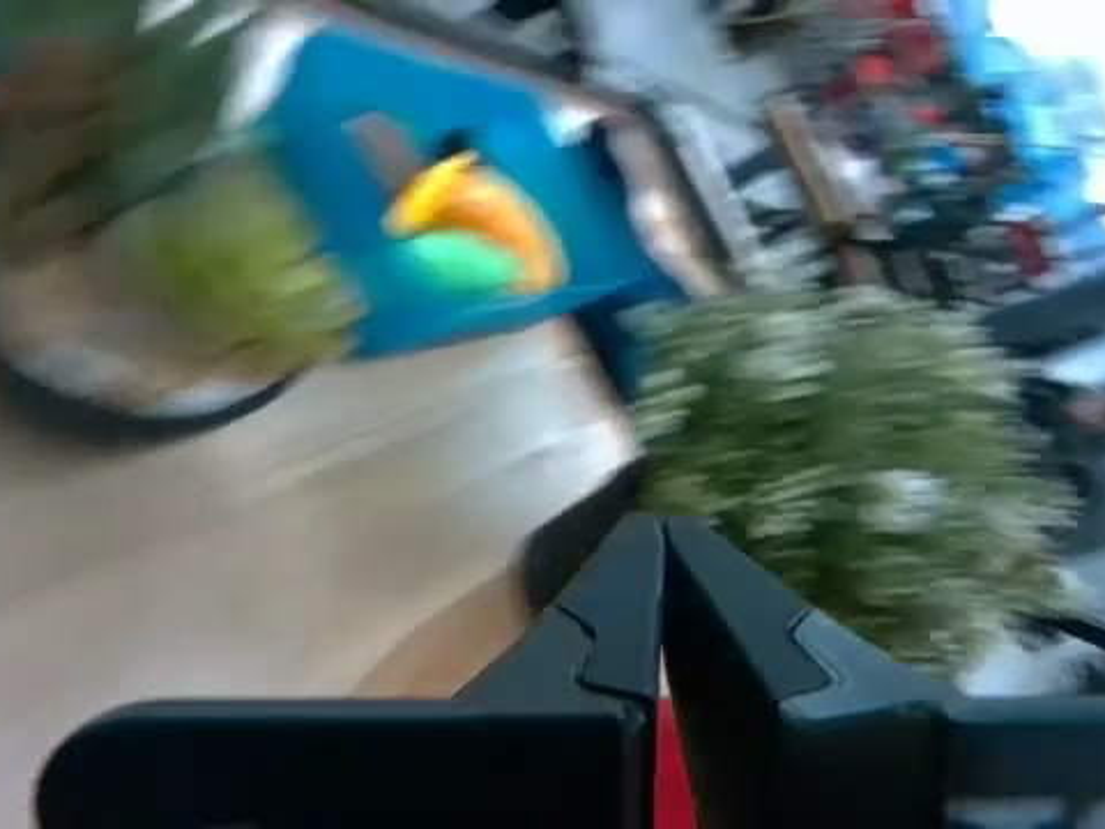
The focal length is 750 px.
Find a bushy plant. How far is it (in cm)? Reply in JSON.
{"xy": [836, 436], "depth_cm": 24.7}
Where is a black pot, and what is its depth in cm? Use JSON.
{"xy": [95, 422], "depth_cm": 19.0}
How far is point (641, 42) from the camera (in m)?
3.885
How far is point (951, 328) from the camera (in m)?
0.268
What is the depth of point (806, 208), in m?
1.836
